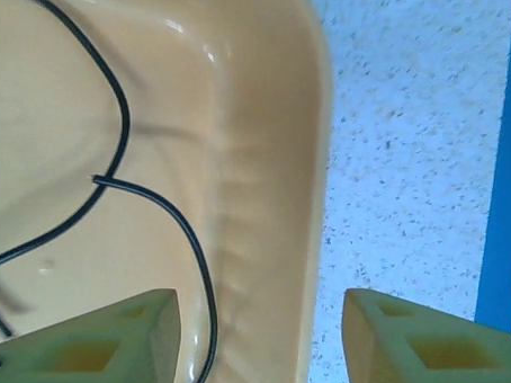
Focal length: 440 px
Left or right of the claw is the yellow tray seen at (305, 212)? Hmm, right.
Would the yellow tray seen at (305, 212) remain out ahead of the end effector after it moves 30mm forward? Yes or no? yes
